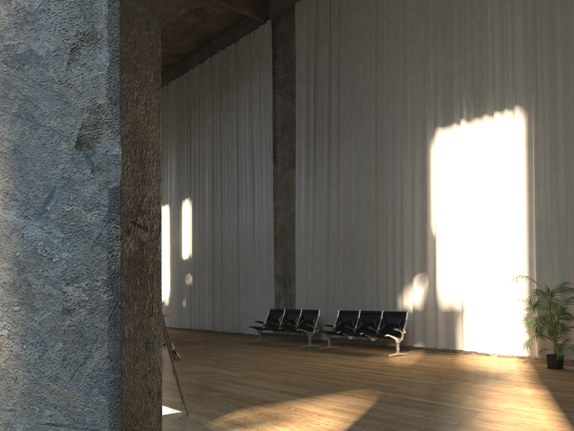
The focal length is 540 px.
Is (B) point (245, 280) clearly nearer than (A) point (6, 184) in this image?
No

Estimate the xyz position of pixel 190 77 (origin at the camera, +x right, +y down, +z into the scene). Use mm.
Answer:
(-3197, -4516, 18552)

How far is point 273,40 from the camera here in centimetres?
1561

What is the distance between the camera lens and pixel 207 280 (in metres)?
16.9

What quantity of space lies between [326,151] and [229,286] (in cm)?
522

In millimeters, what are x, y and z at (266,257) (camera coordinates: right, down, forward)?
(-560, 1145, 14695)

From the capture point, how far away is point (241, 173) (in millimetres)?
15978

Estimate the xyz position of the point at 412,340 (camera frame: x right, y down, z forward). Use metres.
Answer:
(2.62, 2.59, 10.98)

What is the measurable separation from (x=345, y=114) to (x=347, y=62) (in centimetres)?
120

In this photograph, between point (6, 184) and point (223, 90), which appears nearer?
point (6, 184)

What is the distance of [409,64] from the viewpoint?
38.8 ft

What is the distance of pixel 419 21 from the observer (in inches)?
461

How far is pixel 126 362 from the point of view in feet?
3.66

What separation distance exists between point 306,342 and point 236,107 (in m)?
7.38

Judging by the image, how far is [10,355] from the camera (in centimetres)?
109

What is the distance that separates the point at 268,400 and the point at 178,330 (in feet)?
41.7

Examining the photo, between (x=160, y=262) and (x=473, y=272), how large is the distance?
955 cm

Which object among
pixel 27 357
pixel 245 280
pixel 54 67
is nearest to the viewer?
pixel 27 357

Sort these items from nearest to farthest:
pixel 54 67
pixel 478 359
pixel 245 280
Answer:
pixel 54 67
pixel 478 359
pixel 245 280

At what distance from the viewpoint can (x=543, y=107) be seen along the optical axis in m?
9.51

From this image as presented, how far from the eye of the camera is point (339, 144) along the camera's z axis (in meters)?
13.0

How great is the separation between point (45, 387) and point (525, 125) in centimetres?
1000

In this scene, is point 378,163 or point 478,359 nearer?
point 478,359
